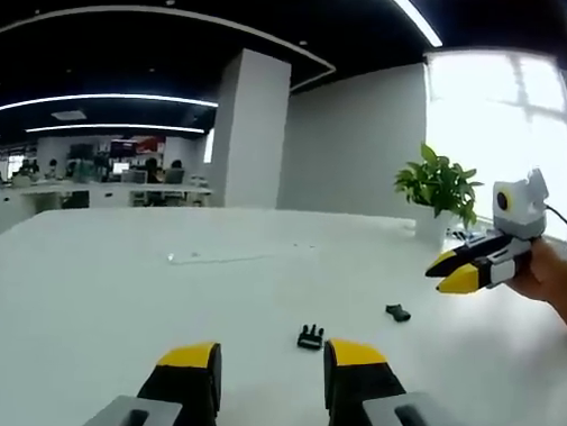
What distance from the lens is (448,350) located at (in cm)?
15.5

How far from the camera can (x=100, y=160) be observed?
3.68m

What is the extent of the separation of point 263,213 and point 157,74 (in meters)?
3.60

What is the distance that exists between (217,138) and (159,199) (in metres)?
1.36

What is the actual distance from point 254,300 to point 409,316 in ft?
0.56

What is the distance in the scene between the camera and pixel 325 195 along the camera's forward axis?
10.193 ft

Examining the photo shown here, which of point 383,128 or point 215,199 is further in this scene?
point 215,199

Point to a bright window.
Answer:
[496, 119]

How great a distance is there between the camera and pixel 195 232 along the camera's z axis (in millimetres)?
483

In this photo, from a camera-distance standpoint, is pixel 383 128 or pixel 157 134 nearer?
pixel 383 128

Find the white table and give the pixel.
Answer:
[64,299]

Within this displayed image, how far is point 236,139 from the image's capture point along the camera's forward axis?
8.156 ft

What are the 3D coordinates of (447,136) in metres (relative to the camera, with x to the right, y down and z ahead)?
(1.658, -0.798, 1.889)

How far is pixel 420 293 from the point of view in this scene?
0.29 meters

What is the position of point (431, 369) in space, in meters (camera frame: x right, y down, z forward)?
(0.124, 0.121, 0.133)

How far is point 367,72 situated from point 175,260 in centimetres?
312.4

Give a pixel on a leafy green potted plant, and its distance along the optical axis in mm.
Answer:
(438, 186), 697 mm

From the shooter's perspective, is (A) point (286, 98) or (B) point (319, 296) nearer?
(B) point (319, 296)

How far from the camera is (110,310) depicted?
0.16 meters

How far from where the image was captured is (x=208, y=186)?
2.98 metres
